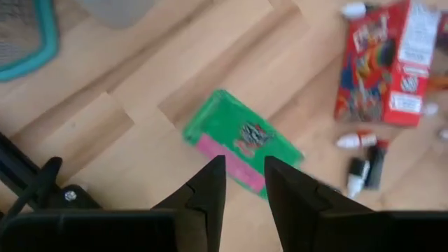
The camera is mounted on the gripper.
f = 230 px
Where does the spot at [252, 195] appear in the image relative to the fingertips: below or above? Below
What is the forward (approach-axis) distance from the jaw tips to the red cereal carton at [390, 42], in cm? About 14.1 centimeters
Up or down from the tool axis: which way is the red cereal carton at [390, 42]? Up
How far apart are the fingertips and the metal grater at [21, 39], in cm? About 23.0 centimeters
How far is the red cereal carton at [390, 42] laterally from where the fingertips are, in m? Right by 0.153 meters
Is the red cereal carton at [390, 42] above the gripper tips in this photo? Yes
